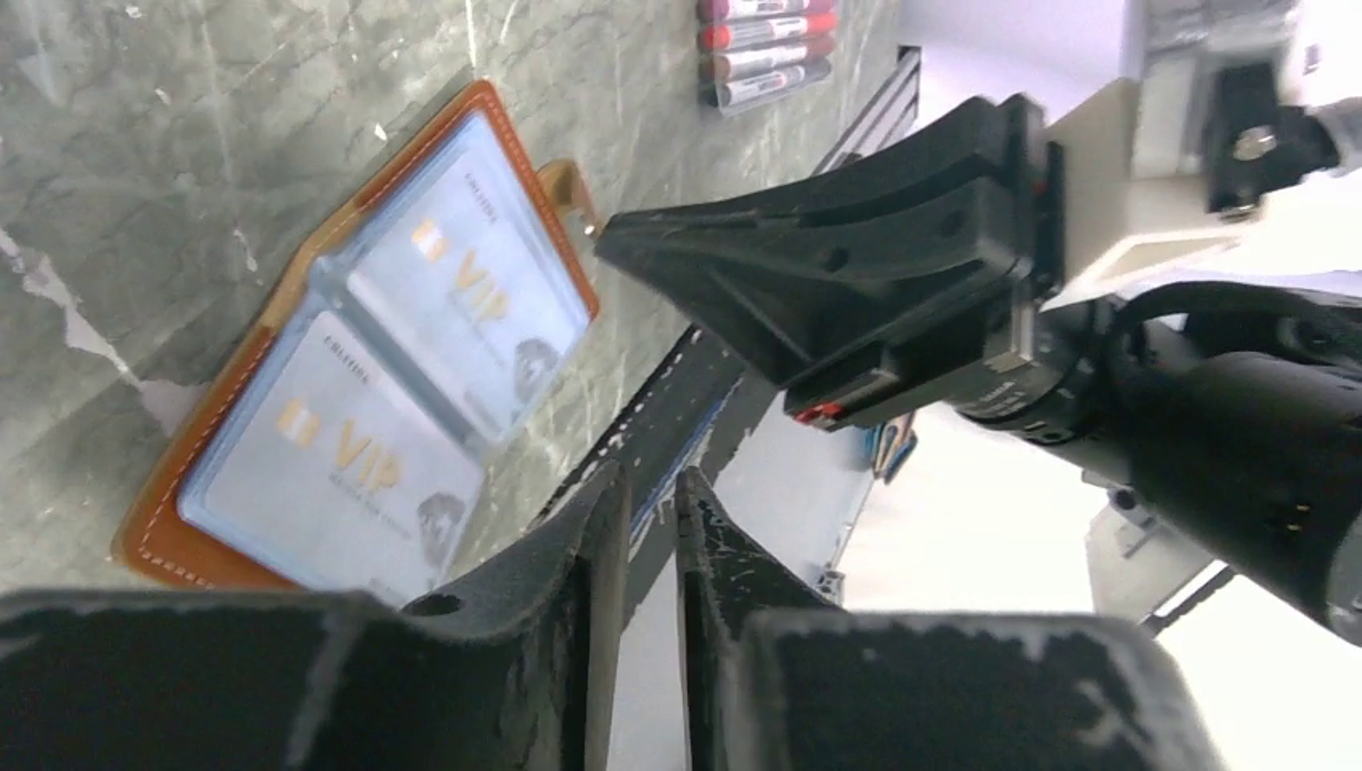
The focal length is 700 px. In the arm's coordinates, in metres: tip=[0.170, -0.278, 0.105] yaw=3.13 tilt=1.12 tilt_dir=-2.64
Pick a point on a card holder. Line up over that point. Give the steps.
Card holder: pixel (333, 378)
Going straight down, the gripper lands at: (377, 385)
Error right in the picture ≈ -0.013 m
Error up in the picture ≈ 0.008 m
Picture right, in the arm's axes = (cos(yaw), sin(yaw)) = (cos(3.13), sin(3.13)) = (-1.000, 0.012)
Picture up, in the arm's axes = (-sin(yaw), cos(yaw)) = (-0.012, -1.000)
Move = error right × picture right + error up × picture up = -0.013 × (-1.000, 0.012) + 0.008 × (-0.012, -1.000) = (0.013, -0.008) m
Goal = tip + move = (0.170, -0.278) + (0.013, -0.008) = (0.183, -0.286) m
Distance to move = √(0.013² + (-0.008)²) = 0.015 m
Lined up to begin with (within 0.02 m)? 0.015 < 0.02, so yes
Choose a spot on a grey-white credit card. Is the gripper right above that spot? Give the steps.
Grey-white credit card: pixel (333, 485)
Going straight down, the gripper lands at: (377, 385)
Error right in the picture ≈ -0.022 m
Error up in the picture ≈ -0.017 m
Picture right, in the arm's axes = (cos(yaw), sin(yaw)) = (cos(3.13), sin(3.13)) = (-1.000, 0.012)
Picture up, in the arm's axes = (-sin(yaw), cos(yaw)) = (-0.012, -1.000)
Move = error right × picture right + error up × picture up = -0.022 × (-1.000, 0.012) + (-0.017) × (-0.012, -1.000) = (0.022, 0.017) m
Goal = tip + move = (0.170, -0.278) + (0.022, 0.017) = (0.192, -0.261) m
Distance to move = √(0.022² + 0.017²) = 0.028 m
Lined up (within 0.02 m)? 0.028 ≥ 0.02, so no
